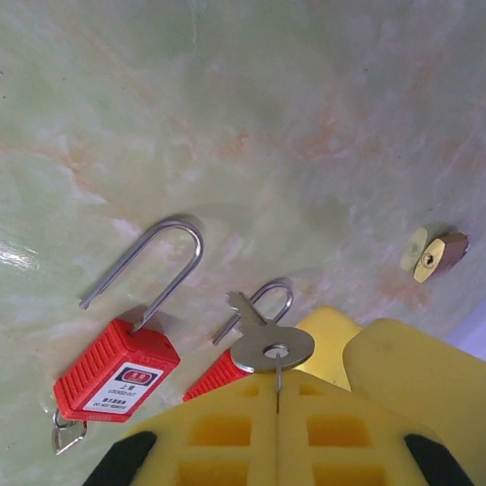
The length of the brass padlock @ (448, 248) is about 2.4 inches.
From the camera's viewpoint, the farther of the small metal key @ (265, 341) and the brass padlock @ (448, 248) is the brass padlock.
